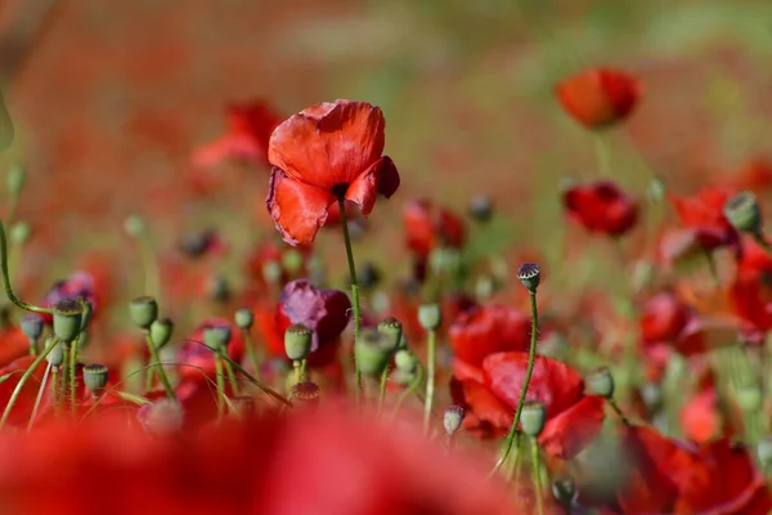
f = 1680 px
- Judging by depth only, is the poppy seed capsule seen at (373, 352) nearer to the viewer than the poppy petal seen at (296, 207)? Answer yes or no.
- yes
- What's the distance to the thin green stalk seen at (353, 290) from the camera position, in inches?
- approximately 27.7 inches
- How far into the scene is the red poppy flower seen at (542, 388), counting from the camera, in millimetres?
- approximately 738 millimetres
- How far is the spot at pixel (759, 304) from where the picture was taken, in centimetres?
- approximately 93.3 centimetres
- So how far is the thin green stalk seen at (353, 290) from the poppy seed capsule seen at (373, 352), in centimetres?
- approximately 10.1 centimetres
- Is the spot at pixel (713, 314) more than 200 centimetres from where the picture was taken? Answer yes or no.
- no
